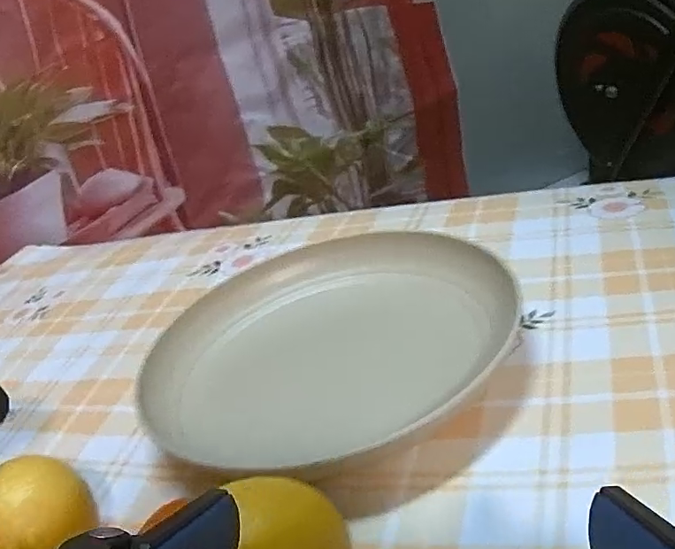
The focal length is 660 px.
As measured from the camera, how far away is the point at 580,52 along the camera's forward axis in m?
1.322

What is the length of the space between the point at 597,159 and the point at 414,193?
23.27 inches

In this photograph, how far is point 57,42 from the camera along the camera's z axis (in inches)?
27.41

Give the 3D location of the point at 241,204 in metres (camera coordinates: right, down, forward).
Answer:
(-0.133, -0.098, 0.912)

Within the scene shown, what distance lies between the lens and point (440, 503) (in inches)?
9.28

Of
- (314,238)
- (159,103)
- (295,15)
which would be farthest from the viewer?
(295,15)

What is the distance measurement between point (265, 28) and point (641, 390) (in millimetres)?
751

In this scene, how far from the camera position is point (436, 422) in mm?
242

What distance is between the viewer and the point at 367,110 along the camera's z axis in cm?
98.2

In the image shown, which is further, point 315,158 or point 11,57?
point 315,158

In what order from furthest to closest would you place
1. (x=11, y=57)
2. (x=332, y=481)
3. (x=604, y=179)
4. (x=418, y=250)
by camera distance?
1. (x=604, y=179)
2. (x=11, y=57)
3. (x=418, y=250)
4. (x=332, y=481)

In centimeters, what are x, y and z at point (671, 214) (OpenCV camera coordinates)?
(21.1, -4.2, 38.2)

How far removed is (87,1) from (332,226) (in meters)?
0.465

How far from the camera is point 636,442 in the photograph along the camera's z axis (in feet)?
0.757

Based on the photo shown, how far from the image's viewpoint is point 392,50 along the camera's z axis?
97.9 centimetres

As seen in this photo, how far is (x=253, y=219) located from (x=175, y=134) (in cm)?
17.1

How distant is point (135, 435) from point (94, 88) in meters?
0.550

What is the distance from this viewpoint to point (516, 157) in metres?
1.545

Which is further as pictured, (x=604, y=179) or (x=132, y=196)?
(x=604, y=179)

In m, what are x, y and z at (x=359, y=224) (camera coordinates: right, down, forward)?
(0.016, -0.037, 0.494)

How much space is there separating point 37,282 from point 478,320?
44.3cm

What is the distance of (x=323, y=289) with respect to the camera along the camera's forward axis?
393 millimetres
